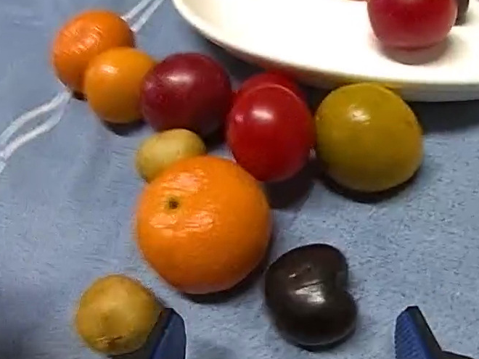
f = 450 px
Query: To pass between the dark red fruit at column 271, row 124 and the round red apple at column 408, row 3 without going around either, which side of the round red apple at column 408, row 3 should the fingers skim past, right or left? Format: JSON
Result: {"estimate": "left"}
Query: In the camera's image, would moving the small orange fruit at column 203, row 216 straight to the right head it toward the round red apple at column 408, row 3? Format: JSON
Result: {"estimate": "yes"}
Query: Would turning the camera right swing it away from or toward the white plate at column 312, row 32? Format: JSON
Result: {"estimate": "toward"}
